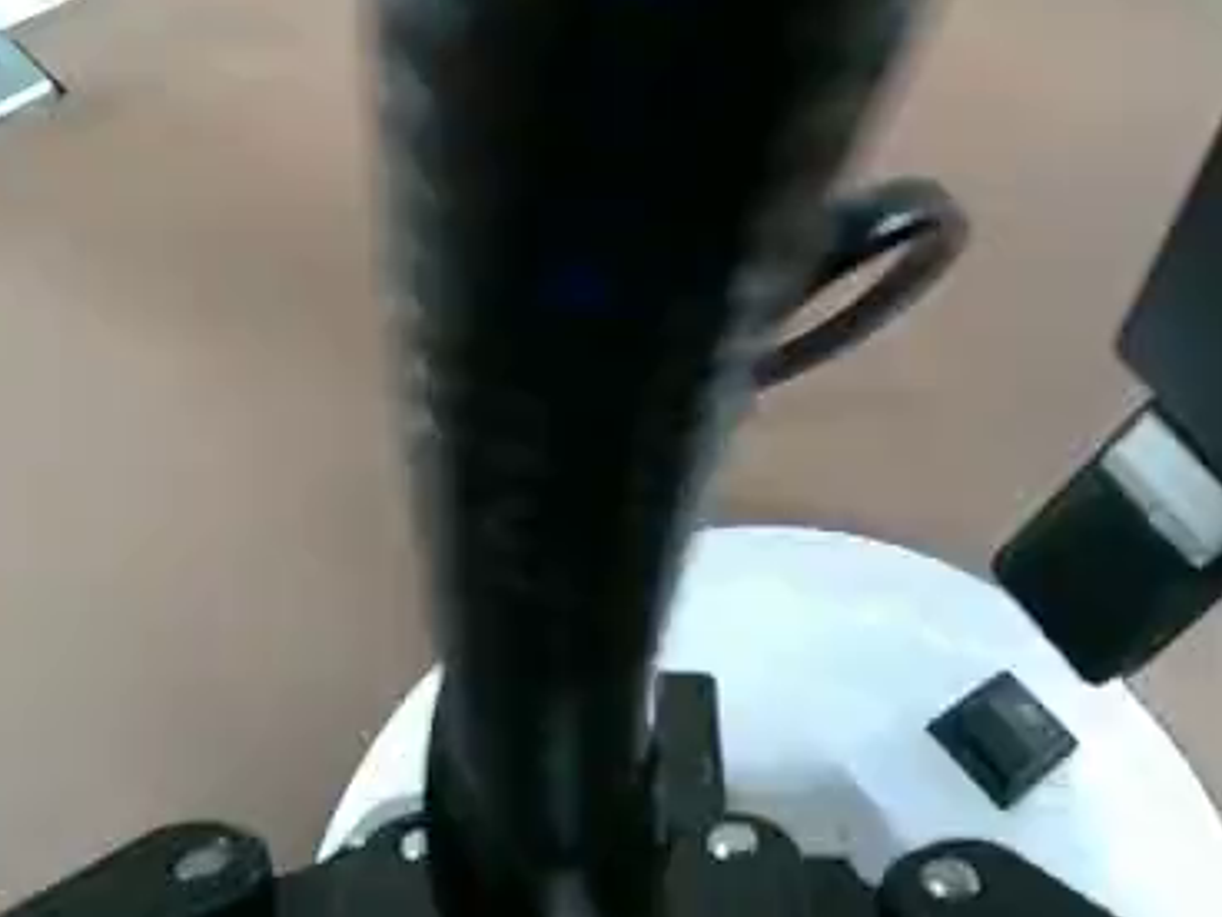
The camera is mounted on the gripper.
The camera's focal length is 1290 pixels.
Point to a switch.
(1001, 739)
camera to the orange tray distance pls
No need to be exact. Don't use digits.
Not in frame
